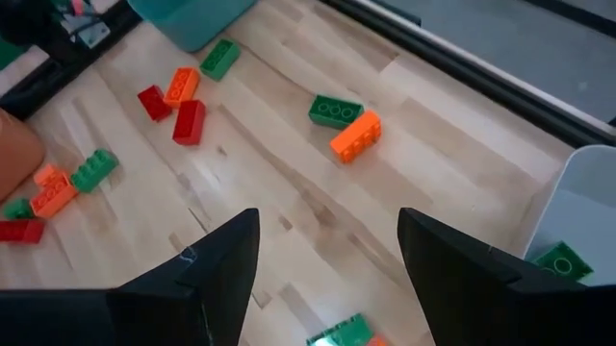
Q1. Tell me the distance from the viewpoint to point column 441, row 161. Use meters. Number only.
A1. 0.36

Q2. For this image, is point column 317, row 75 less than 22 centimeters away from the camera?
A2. no

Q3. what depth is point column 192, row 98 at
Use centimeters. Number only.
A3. 49

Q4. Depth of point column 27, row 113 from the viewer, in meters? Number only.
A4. 0.58

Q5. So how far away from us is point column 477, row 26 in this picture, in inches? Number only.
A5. 55

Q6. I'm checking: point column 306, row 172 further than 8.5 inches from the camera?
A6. yes

